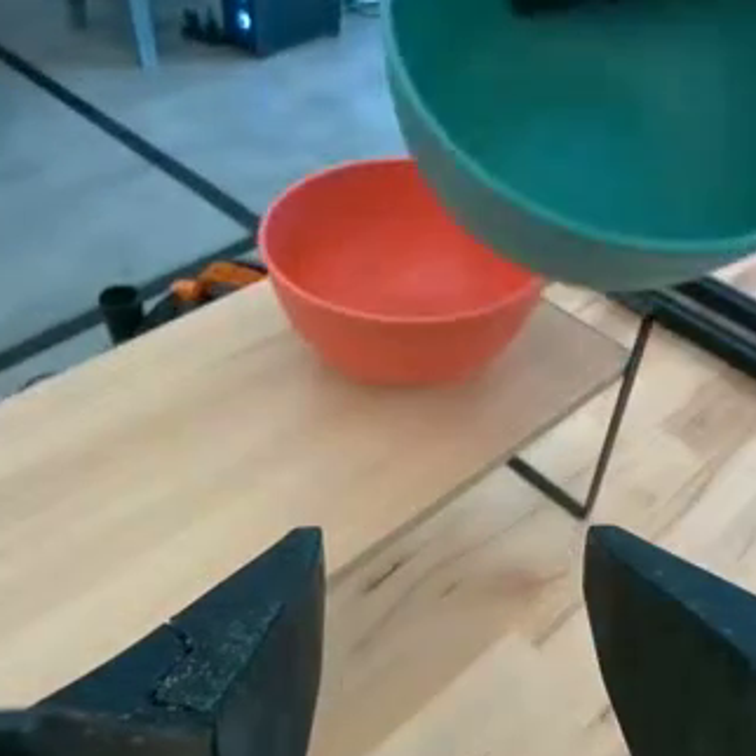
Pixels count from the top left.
The red bowl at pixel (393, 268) lies roughly 0.350 meters from the fingertips.
